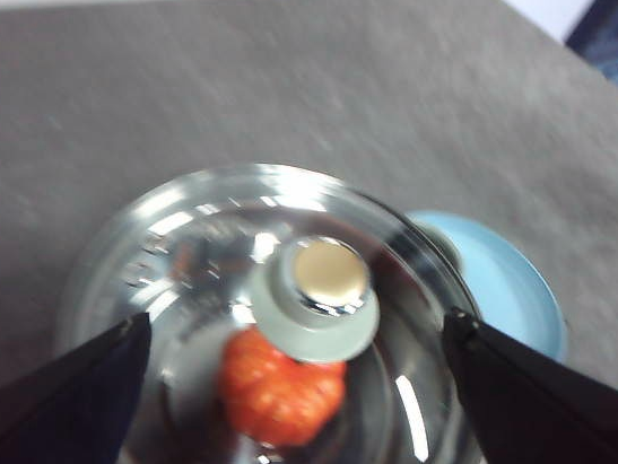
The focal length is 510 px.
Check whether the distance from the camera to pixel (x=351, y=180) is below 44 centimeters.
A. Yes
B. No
B.
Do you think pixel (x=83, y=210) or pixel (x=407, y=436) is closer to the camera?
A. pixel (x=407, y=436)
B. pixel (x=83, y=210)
A.
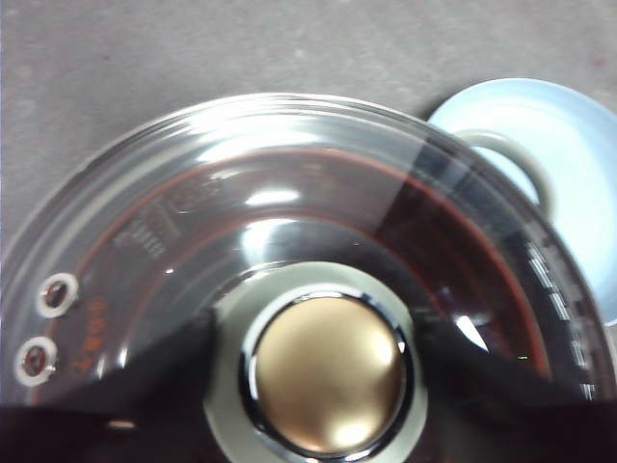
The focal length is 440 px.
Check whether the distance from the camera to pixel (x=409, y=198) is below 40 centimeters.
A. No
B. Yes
B.
